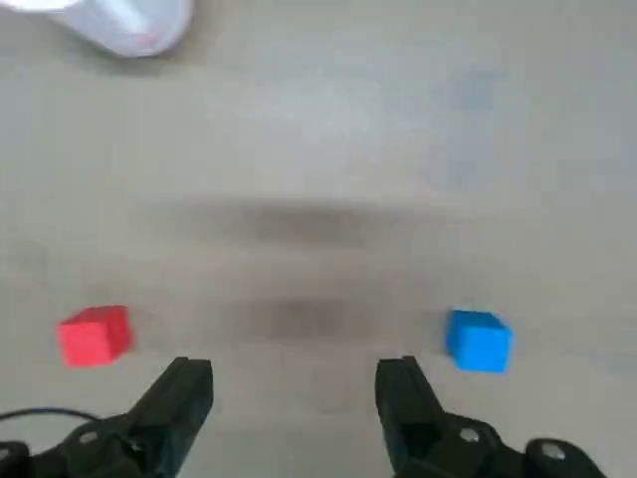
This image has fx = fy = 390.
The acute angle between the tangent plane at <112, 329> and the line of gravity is 2 deg.
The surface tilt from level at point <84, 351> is 2 deg.
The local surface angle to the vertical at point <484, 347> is 87 deg.
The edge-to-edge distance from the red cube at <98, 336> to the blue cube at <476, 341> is 25.5cm.
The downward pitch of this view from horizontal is 79 deg.
